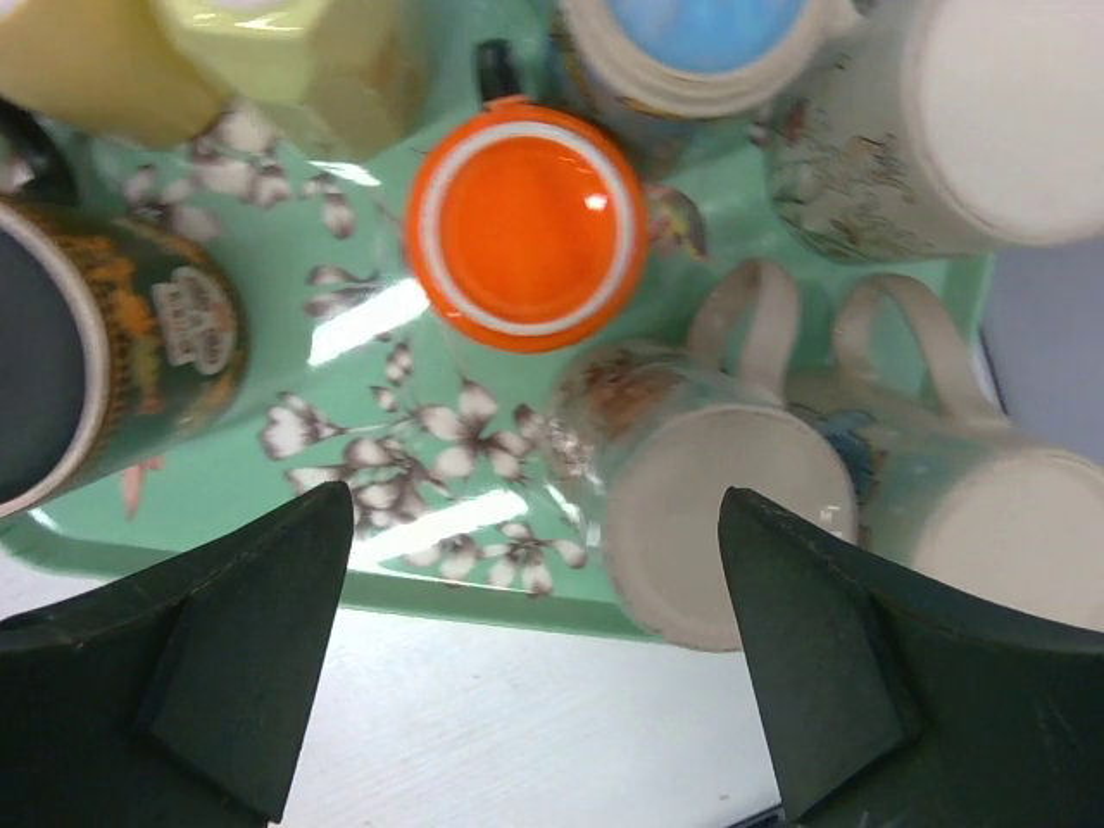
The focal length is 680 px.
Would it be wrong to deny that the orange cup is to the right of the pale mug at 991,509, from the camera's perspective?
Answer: No.
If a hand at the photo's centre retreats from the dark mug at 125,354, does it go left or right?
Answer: Right.
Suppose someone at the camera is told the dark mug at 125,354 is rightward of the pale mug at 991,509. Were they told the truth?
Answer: No.
